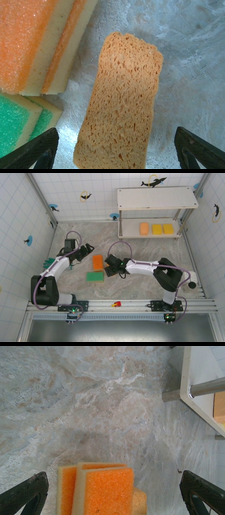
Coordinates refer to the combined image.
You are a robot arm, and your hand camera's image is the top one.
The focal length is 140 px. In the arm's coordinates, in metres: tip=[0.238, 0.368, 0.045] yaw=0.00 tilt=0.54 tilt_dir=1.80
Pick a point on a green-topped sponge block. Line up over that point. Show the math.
Green-topped sponge block: at (14, 123)
Spot straight below the gripper: (117, 132)
Gap right in the image: about -0.077 m
Gap up in the image: about 0.007 m
Image right, in the arm's axes = (cos(yaw), sin(yaw)) = (cos(0.00), sin(0.00)) = (1.000, 0.000)
Image up, in the arm's axes = (-sin(yaw), cos(yaw)) = (0.000, 1.000)
Move = gap right * image right + gap up * image up = -0.077 * (1.000, 0.000) + 0.007 * (0.000, 1.000) = (-0.077, 0.007) m
New position = tip + move = (0.238, 0.368) + (-0.077, 0.007) = (0.161, 0.375) m
Length of the move = sqrt((-0.077)^2 + 0.007^2) = 0.077 m
Lined up to begin with (within 0.02 m)? 0.077 >= 0.02, so no
